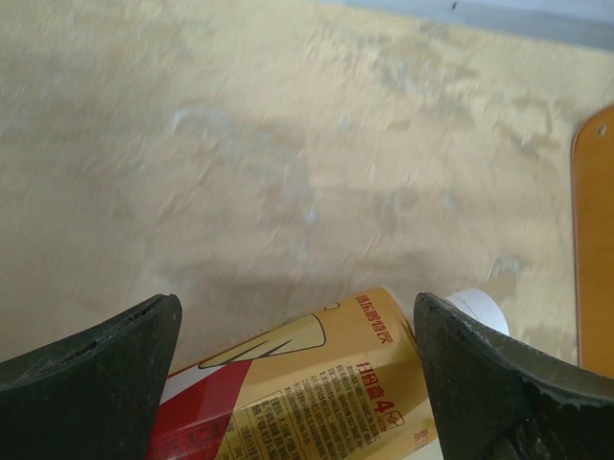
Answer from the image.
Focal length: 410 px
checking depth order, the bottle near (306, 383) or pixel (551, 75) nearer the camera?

The bottle near (306, 383).

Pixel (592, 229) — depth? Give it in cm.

Approx. 21.7 centimetres.

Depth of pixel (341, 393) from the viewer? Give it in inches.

Approx. 5.0 inches.

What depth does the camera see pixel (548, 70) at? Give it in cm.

Approx. 24.5 centimetres.

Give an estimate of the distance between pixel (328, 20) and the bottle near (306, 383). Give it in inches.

Approx. 7.6 inches.

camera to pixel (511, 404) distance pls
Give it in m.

Approx. 0.076 metres.

